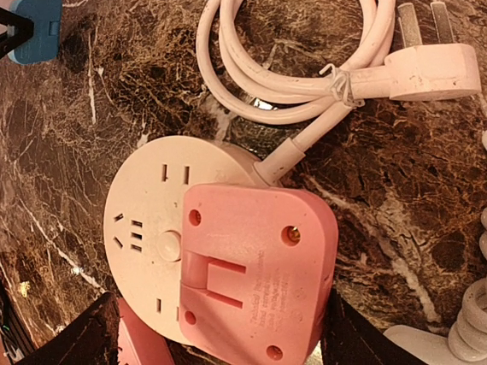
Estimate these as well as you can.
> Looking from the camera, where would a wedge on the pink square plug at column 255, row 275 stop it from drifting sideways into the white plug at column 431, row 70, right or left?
Right.
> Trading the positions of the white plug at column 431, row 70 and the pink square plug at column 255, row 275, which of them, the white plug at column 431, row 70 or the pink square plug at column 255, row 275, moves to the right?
The pink square plug.
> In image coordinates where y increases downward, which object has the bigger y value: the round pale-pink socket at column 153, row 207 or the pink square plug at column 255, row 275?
The pink square plug.
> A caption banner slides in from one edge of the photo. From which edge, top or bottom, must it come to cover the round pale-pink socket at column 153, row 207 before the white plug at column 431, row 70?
Bottom.
